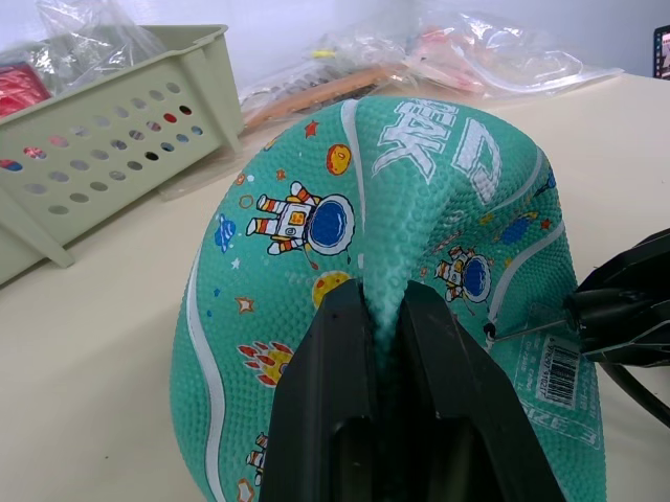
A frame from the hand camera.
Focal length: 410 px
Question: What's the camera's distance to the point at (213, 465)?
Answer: 116 mm

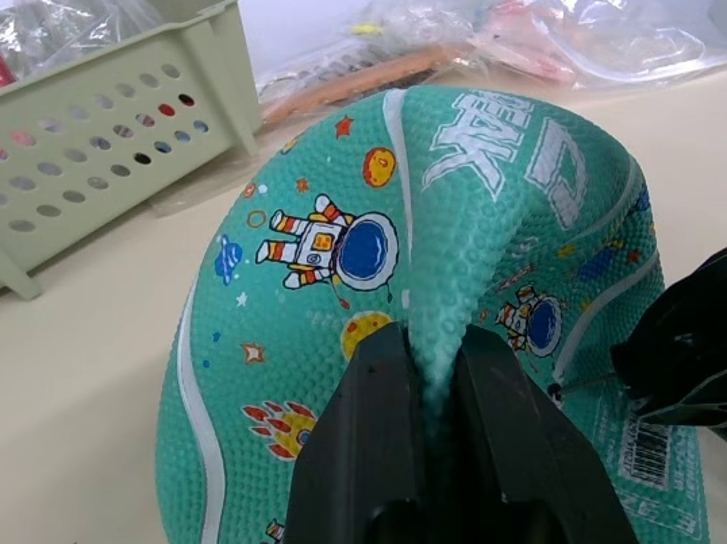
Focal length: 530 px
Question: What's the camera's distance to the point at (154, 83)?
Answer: 367 mm

